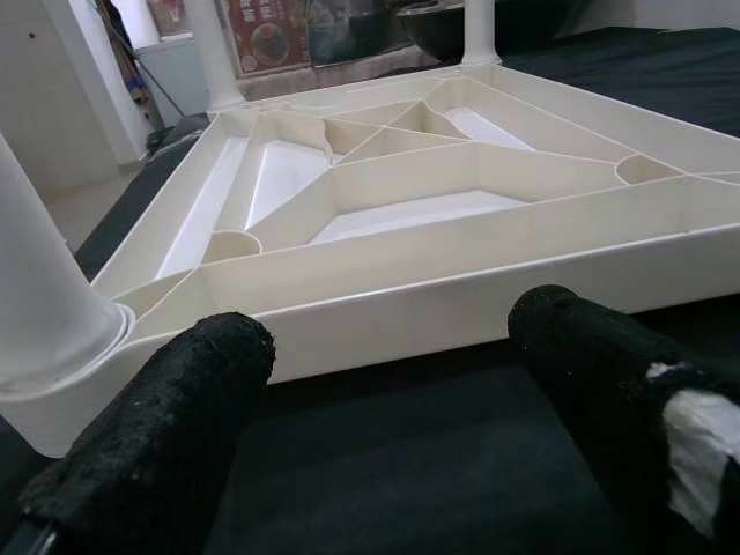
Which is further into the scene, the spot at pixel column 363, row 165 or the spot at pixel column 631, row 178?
spot at pixel column 363, row 165
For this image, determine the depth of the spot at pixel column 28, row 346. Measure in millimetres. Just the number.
129
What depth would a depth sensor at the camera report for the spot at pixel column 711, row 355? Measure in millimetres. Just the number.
148
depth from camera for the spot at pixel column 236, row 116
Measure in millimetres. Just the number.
475
